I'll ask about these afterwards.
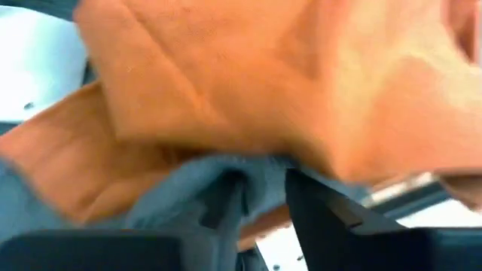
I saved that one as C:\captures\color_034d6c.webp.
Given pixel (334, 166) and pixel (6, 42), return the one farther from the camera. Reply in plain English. Ranking pixel (334, 166) and pixel (6, 42) by depth, the farther comes out as pixel (6, 42).
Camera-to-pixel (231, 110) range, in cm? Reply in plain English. From the lens, pixel (231, 110) is about 8.5 cm away.
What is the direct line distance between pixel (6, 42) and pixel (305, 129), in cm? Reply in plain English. Taking depth into account, pixel (6, 42) and pixel (305, 129) are 26.0 cm apart.
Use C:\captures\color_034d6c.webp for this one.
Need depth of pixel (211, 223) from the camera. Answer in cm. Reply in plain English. The camera sees pixel (211, 223) at a depth of 6.0 cm.
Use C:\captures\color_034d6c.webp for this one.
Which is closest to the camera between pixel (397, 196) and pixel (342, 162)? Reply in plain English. The nearer to the camera, of pixel (397, 196) and pixel (342, 162), is pixel (342, 162).
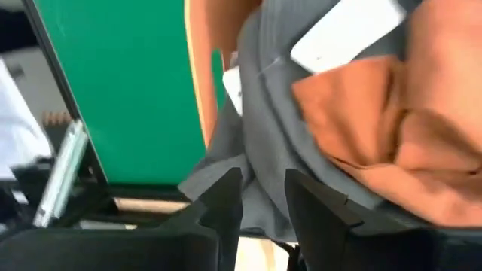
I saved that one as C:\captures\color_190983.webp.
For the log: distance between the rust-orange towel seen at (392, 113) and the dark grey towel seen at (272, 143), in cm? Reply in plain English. Straight-line distance, the rust-orange towel seen at (392, 113) to the dark grey towel seen at (272, 143): 6.4 cm.
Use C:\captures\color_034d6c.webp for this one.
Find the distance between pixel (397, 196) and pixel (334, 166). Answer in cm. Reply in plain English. The distance of pixel (397, 196) from pixel (334, 166) is about 28.5 cm.
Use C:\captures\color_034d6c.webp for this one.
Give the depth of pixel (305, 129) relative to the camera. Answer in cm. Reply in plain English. Measured from the camera, pixel (305, 129) is 7.9 cm away.
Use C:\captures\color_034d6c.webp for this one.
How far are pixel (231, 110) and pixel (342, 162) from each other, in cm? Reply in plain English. A string stretched from pixel (231, 110) to pixel (342, 162) would measure 4.2 cm.
